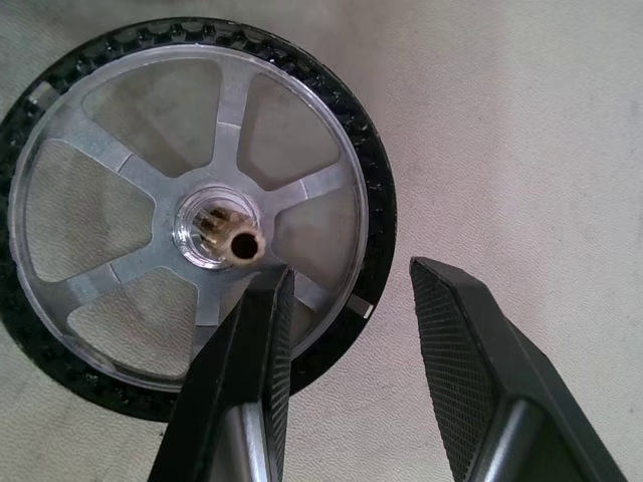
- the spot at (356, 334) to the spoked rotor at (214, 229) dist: 4.6 cm.
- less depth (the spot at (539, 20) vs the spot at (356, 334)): The spot at (356, 334).
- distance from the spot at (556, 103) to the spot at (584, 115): 1.4 cm.
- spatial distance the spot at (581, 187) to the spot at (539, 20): 6.1 cm.
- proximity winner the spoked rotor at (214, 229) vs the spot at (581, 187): The spoked rotor at (214, 229).
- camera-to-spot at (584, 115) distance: 14.4 cm.
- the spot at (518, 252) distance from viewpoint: 13.7 cm.
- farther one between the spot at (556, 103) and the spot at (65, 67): The spot at (556, 103).
